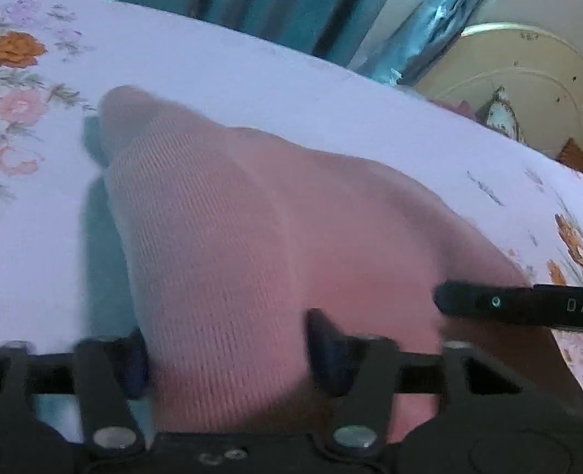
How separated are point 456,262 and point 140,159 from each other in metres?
0.195

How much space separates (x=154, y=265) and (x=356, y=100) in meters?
0.377

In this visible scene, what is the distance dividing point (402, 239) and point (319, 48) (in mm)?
1205

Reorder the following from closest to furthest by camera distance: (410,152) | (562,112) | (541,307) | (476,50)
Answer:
(541,307), (410,152), (476,50), (562,112)

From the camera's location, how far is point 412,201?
26.3 centimetres

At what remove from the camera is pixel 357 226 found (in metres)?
0.232

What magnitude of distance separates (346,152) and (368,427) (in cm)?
30.2

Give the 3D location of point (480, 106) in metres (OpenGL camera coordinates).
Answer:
(0.881, 0.579, -1.648)

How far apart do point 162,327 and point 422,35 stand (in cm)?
148.9

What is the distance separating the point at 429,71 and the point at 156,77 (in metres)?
1.446

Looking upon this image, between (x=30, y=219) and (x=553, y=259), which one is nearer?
(x=30, y=219)

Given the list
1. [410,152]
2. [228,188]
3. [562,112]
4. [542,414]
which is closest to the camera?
[542,414]

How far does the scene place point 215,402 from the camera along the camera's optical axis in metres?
0.109

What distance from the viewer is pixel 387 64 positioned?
1367mm

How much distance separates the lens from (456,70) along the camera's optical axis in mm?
1481

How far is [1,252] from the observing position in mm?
142

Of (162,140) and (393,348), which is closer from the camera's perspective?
(393,348)

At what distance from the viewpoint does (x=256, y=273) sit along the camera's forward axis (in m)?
0.131

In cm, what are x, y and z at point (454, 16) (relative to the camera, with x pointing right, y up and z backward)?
(62.1, 78.2, -123.7)

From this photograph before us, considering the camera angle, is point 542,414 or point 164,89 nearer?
point 542,414

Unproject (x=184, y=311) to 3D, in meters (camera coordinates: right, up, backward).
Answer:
(-0.033, -0.023, -0.122)

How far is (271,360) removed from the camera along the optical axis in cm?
11.7

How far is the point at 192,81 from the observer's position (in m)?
0.306
